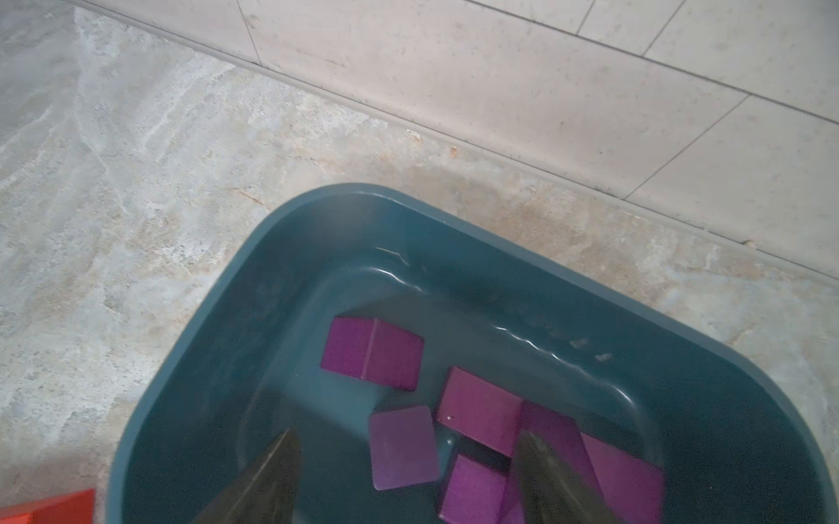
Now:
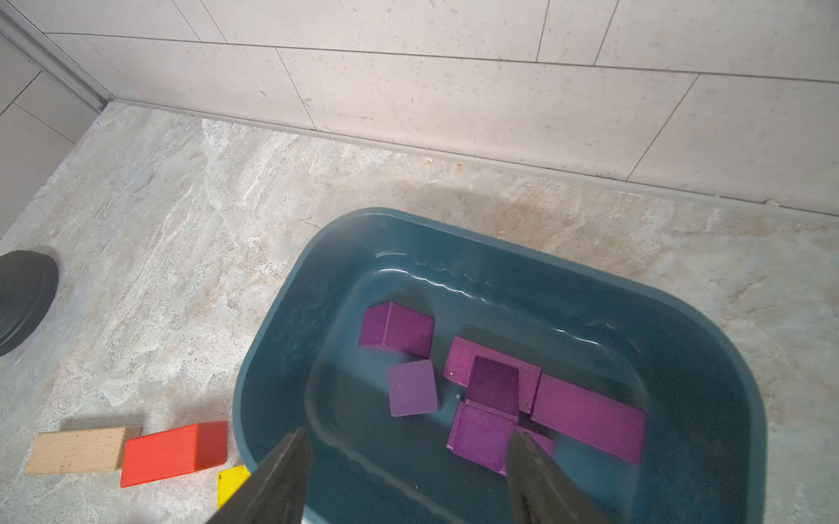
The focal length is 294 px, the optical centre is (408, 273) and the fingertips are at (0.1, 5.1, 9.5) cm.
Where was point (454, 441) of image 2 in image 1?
[449, 509]
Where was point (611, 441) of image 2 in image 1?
[628, 507]
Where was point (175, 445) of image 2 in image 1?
out of view
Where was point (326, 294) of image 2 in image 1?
[279, 297]
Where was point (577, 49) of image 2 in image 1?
[631, 29]
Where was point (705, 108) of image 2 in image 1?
[735, 137]
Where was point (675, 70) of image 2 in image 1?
[727, 85]
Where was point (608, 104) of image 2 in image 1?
[639, 109]
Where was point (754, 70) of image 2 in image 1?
[804, 104]
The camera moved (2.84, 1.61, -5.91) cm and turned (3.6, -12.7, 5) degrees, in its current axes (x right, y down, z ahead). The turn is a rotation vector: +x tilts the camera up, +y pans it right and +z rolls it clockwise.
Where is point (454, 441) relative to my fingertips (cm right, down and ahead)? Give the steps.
In image 1: (449, 509)
Lens distortion: small
With the camera's turn undone = (449, 509) rotated by (-3.6, 12.7, -5) degrees = (548, 551)
Disparity in y = 551 - 441 = 110 px
Pixels from centre = 551 - 273 = 278 px
Depth = (focal length * move down - pixels from centre * move ahead) / disparity = (294 * 1.61 - 278 * (-5.91)) / 110 = (473.34 - (-1642.98)) / 110 = 2116.32 / 110 = 19.2 cm
Right of the camera: about 3.0 cm
Down from the camera: about 10.2 cm
Offset = (right, down, depth) - fingertips = (3.0, 10.2, 19.2) - (0.1, 5.1, 9.5) = (2.9, 5.1, 9.7) cm
If I closed now, would that point be between the fingertips? no
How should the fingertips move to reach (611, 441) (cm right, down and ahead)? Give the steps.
In image 1: (628, 507)
Lens distortion: small
With the camera's turn undone = (628, 507) rotated by (-3.6, 12.7, -5) degrees = (803, 575)
Disparity in x = 803 - 611 = 192 px
Pixels from centre = 803 - 408 = 395 px
Depth = (focal length * move right - pixels from centre * move ahead) / disparity = (294 * 2.84 - 395 * (-5.91)) / 192 = (834.96 - (-2334.45)) / 192 = 3169.41 / 192 = 16.5 cm
Right of the camera: about 11.4 cm
Down from the camera: about 8.8 cm
Offset = (right, down, depth) - fingertips = (11.4, 8.8, 16.5) - (0.1, 5.1, 9.5) = (11.3, 3.7, 7.0) cm
If I closed now, would that point be between the fingertips? no
